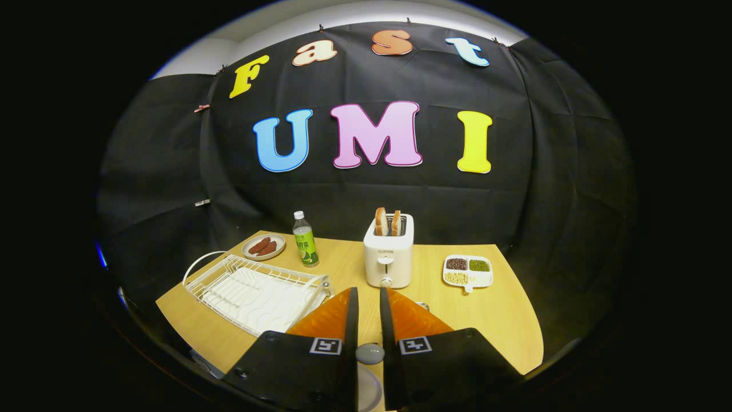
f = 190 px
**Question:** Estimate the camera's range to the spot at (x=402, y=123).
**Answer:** 61.4 centimetres

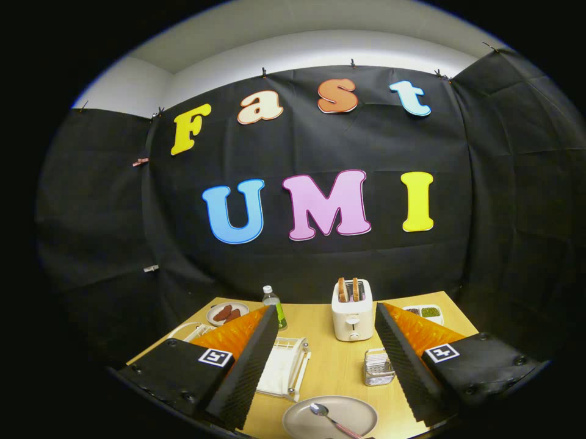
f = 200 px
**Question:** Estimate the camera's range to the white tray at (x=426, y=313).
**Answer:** 50.9 centimetres

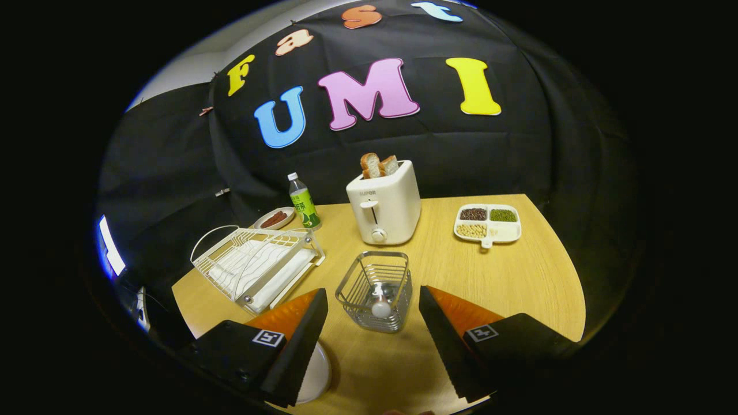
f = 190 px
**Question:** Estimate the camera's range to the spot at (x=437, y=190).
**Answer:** 67.4 centimetres

